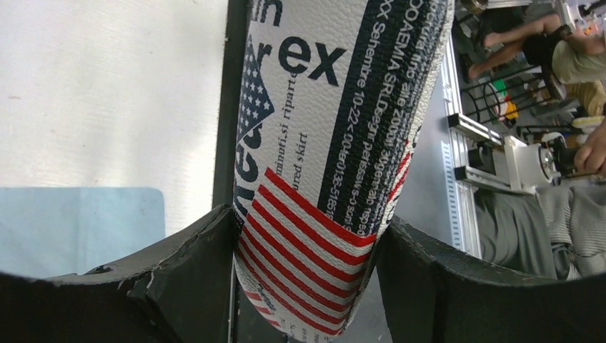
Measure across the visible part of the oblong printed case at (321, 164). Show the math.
Physical size: about 6.1 cm
Edges: (236, 154), (406, 174)
Size in the image = sqrt((406 - 236)^2 + (174 - 154)^2) = 171 px
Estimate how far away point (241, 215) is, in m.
0.123
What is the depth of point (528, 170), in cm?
87.8
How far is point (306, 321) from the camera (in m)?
0.131
